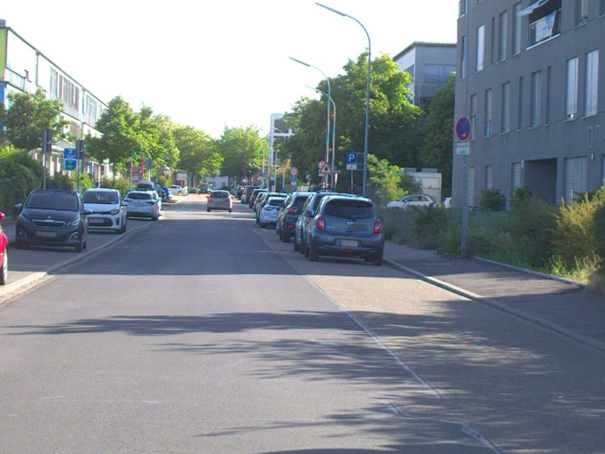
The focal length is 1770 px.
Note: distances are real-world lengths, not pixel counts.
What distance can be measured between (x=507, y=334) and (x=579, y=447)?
9.26m

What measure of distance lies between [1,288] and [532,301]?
8103 mm

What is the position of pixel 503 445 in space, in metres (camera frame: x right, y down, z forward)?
(1.26, 1.36, 11.17)

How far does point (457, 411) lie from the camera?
12583 millimetres

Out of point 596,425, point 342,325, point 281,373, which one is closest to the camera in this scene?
point 596,425

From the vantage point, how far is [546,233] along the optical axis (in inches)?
1566

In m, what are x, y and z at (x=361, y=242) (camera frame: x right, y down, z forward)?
(1.32, 0.35, 39.75)

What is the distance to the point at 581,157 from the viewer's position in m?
71.9

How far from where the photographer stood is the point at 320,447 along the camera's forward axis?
10.5 meters

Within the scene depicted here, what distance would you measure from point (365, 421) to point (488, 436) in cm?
86

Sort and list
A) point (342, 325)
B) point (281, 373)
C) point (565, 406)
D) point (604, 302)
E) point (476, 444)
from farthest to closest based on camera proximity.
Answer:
point (604, 302) → point (342, 325) → point (281, 373) → point (565, 406) → point (476, 444)

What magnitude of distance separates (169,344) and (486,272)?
742 inches

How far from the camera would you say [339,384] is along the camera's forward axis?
14.0 m

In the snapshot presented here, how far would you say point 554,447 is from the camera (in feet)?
36.7

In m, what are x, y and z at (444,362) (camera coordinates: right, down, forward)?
(1.31, 1.25, 16.43)

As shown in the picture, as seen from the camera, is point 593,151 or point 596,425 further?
point 593,151

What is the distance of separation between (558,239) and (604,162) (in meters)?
29.9

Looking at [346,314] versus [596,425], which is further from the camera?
[346,314]

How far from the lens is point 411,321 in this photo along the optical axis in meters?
21.4

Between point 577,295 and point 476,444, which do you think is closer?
point 476,444

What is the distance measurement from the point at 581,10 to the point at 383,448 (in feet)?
209

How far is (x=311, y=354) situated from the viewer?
54.8 ft

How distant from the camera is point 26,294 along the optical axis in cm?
2461
